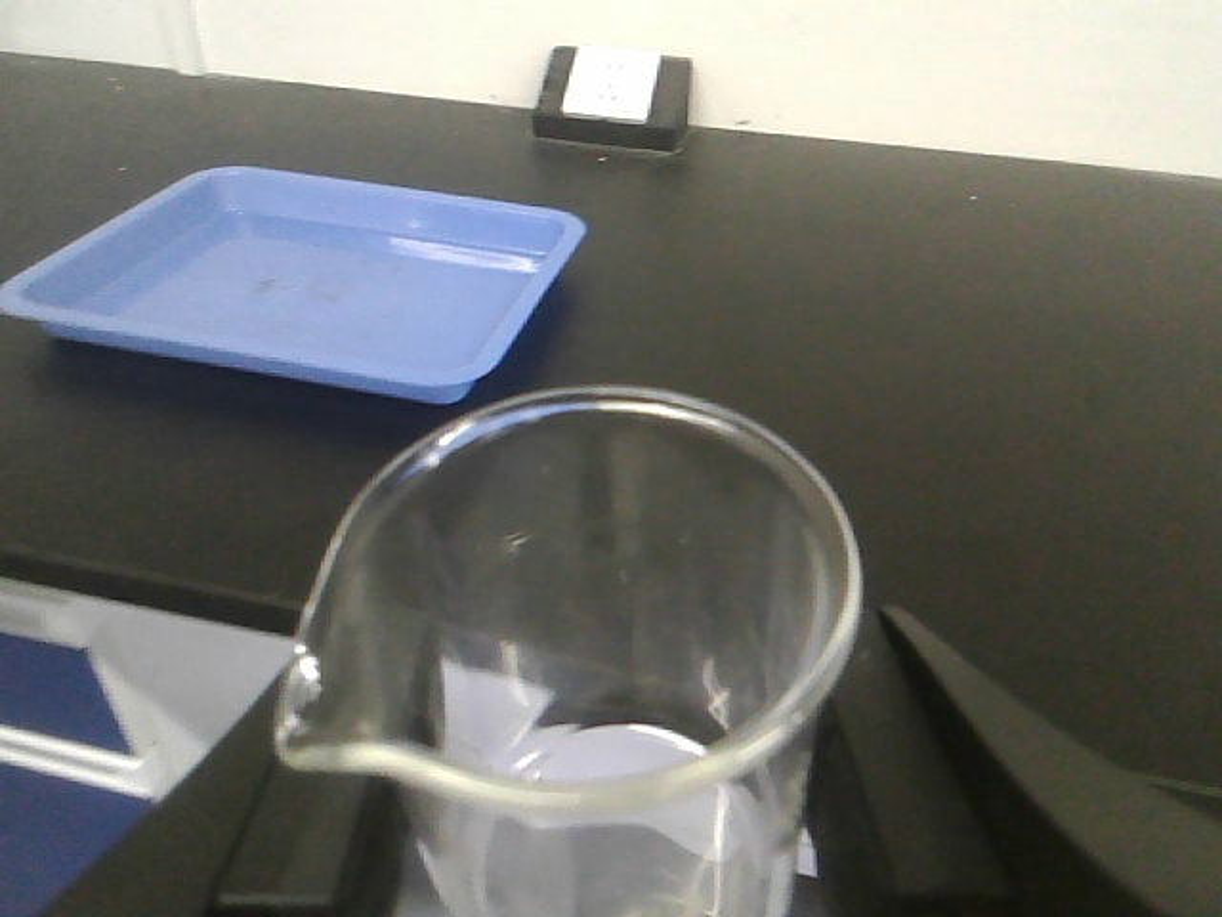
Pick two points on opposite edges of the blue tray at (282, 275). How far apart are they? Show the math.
Physical span ≈ 33.0 cm
Edges: (68, 246), (531, 310)
Apparent span = √((531 - 68)² + (310 - 246)²) = 467 px
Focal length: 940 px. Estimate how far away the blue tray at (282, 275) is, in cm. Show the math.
Distance = focal length × physical span / apparent span = 940 × 33.0 / 467 = 66.4 cm
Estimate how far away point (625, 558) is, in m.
0.13
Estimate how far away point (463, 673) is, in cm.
11.8
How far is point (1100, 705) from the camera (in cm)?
40.8
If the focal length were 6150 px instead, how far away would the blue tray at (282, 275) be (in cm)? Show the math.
Distance = focal length × physical span / apparent span = 6150 × 33.0 / 467 = 434.6 cm
